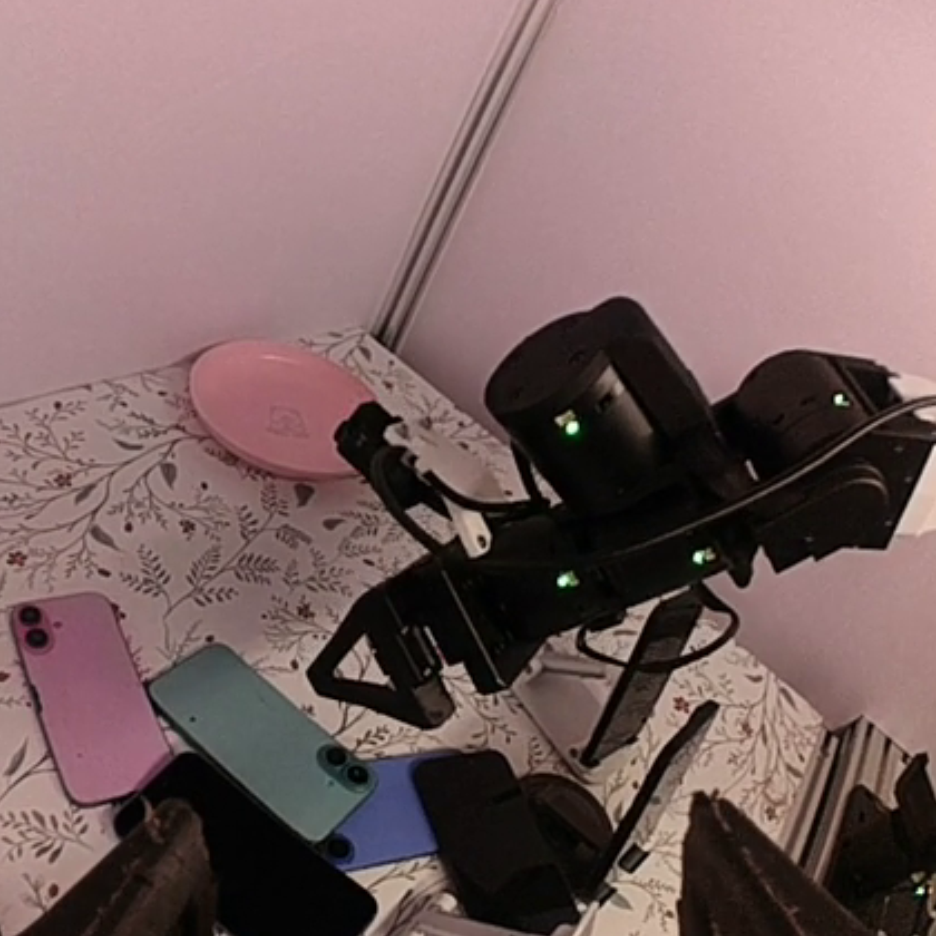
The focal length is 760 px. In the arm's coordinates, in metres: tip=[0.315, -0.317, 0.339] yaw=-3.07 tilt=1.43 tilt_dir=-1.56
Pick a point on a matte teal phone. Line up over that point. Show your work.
Matte teal phone: at (215, 700)
Spot straight below the gripper: below the picture
Error right in the picture ≈ -0.018 m
Error up in the picture ≈ 0.234 m
Picture right, in the arm's axes = (cos(yaw), sin(yaw)) = (cos(-3.07), sin(-3.07)) = (-0.997, -0.072)
Picture up, in the arm's axes = (-sin(yaw), cos(yaw)) = (0.072, -0.997)
Move = error right · picture right + error up · picture up = -0.018 · (-0.997, -0.072) + 0.234 · (0.072, -0.997) = (0.035, -0.232) m
New position = tip + move = (0.315, -0.317) + (0.035, -0.232) = (0.350, -0.549) m
Distance to move = √(0.035² + (-0.232)²) = 0.235 m
Lined up before the move (within 0.02 m)? 0.235 ≥ 0.02, so no
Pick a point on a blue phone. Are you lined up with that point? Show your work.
Blue phone: at (388, 830)
Spot straight below the gripper: below the picture
Error right in the picture ≈ 0.104 m
Error up in the picture ≈ 0.177 m
Picture right, in the arm's axes = (cos(yaw), sin(yaw)) = (cos(-3.07), sin(-3.07)) = (-0.997, -0.072)
Picture up, in the arm's axes = (-sin(yaw), cos(yaw)) = (0.072, -0.997)
Move = error right · picture right + error up · picture up = 0.104 · (-0.997, -0.072) + 0.177 · (0.072, -0.997) = (-0.091, -0.184) m
New position = tip + move = (0.315, -0.317) + (-0.091, -0.184) = (0.224, -0.501) m
Distance to move = √((-0.091)² + (-0.184)²) = 0.205 m
Lined up (within 0.02 m)? 0.205 ≥ 0.02, so no
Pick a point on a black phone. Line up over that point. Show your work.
Black phone: at (498, 856)
Spot straight below the gripper: below the picture
Error right in the picture ≈ 0.173 m
Error up in the picture ≈ 0.168 m
Picture right, in the arm's axes = (cos(yaw), sin(yaw)) = (cos(-3.07), sin(-3.07)) = (-0.997, -0.072)
Picture up, in the arm's axes = (-sin(yaw), cos(yaw)) = (0.072, -0.997)
Move = error right · picture right + error up · picture up = 0.173 · (-0.997, -0.072) + 0.168 · (0.072, -0.997) = (-0.160, -0.180) m
New position = tip + move = (0.315, -0.317) + (-0.160, -0.180) = (0.155, -0.497) m
Distance to move = √((-0.160)² + (-0.180)²) = 0.241 m
Lined up before the move (within 0.02 m)? 0.241 ≥ 0.02, so no
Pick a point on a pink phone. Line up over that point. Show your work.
Pink phone: at (90, 700)
Spot straight below the gripper: below the picture
Error right in the picture ≈ -0.092 m
Error up in the picture ≈ 0.206 m
Picture right, in the arm's axes = (cos(yaw), sin(yaw)) = (cos(-3.07), sin(-3.07)) = (-0.997, -0.072)
Picture up, in the arm's axes = (-sin(yaw), cos(yaw)) = (0.072, -0.997)
Move = error right · picture right + error up · picture up = -0.092 · (-0.997, -0.072) + 0.206 · (0.072, -0.997) = (0.107, -0.199) m
New position = tip + move = (0.315, -0.317) + (0.107, -0.199) = (0.422, -0.516) m
Distance to move = √(0.107² + (-0.199)²) = 0.226 m
Lined up before the move (within 0.02 m)? 0.226 ≥ 0.02, so no
